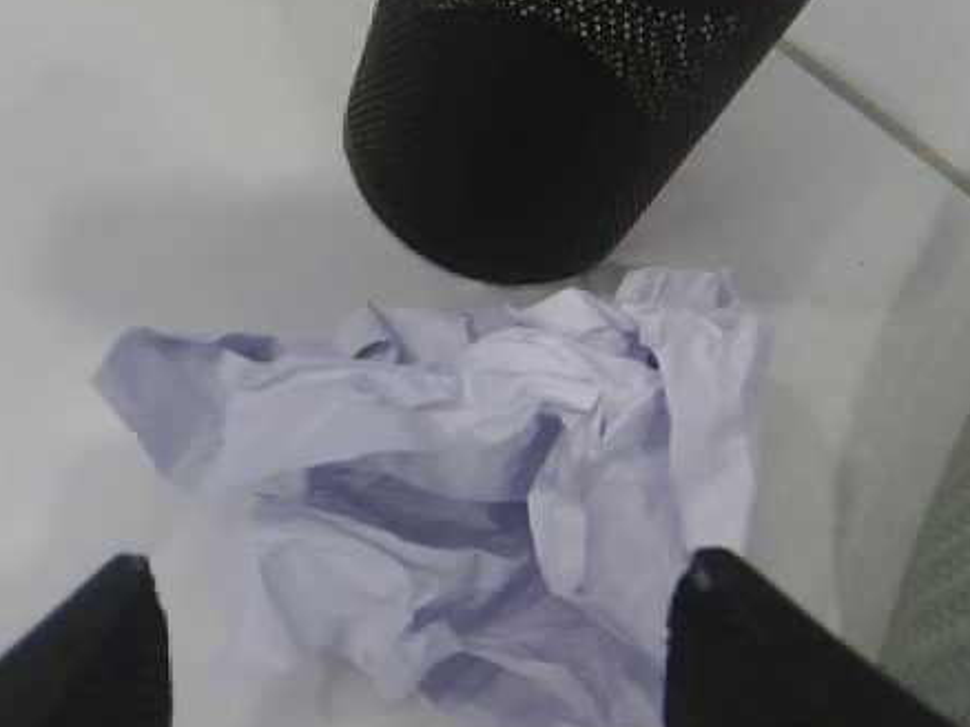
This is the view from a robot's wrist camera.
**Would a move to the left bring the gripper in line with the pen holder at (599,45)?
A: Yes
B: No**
B: No

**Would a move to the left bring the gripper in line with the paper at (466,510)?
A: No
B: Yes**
A: No

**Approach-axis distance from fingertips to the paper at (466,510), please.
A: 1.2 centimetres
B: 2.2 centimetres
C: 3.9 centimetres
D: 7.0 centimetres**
D: 7.0 centimetres

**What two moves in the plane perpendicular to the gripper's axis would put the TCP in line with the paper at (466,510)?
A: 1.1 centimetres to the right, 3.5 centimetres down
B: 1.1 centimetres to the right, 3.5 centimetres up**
A: 1.1 centimetres to the right, 3.5 centimetres down

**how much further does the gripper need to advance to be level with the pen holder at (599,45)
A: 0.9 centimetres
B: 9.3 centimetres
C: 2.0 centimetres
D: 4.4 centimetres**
B: 9.3 centimetres

